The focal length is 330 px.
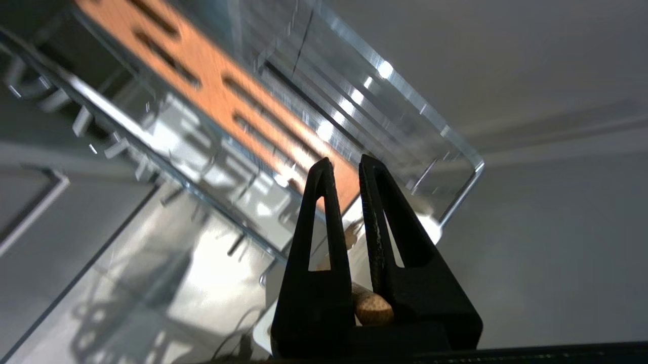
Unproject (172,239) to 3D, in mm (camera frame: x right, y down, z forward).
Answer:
(-359, 126, 779)

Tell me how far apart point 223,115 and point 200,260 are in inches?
24.56

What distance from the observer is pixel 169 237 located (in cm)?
77.8

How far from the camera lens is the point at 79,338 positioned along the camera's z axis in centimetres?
76.2

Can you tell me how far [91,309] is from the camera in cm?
76.8

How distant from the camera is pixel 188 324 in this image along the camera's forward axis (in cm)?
79.6

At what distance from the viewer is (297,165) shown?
0.882 ft

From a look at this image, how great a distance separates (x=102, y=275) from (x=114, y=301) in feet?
0.228

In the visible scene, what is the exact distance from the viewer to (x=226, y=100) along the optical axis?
255 mm

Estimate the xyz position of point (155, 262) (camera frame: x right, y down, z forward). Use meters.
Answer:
(-0.398, 0.179, 0.775)

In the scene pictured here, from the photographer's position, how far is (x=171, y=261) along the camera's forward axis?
780 millimetres

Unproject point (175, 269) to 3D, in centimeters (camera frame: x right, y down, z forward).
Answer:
(-35.4, 19.7, 78.2)

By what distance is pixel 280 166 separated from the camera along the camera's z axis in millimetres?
265

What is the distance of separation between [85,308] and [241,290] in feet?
1.184

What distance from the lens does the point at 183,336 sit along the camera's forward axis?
796 mm
